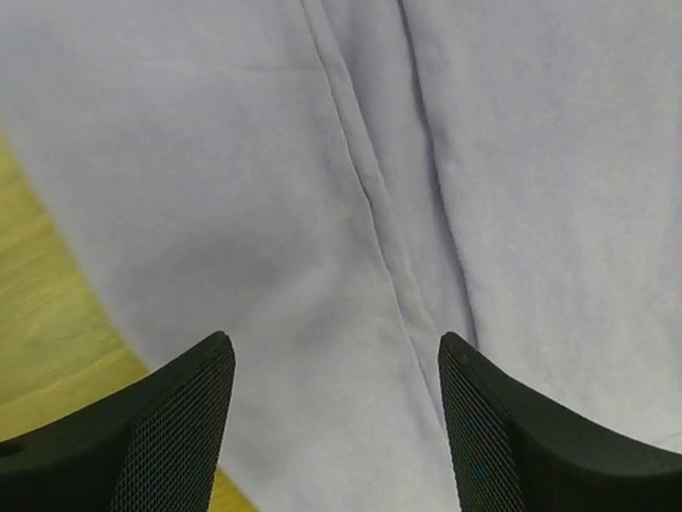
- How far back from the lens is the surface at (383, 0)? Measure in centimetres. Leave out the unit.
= 16.7
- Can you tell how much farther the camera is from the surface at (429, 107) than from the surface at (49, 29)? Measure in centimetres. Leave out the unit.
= 3.1
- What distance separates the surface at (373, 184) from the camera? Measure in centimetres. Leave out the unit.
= 19.0
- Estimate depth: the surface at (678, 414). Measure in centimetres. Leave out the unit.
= 27.8
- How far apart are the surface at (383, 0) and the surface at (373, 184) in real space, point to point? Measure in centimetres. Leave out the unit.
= 5.6
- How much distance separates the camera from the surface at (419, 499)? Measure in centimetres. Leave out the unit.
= 24.6
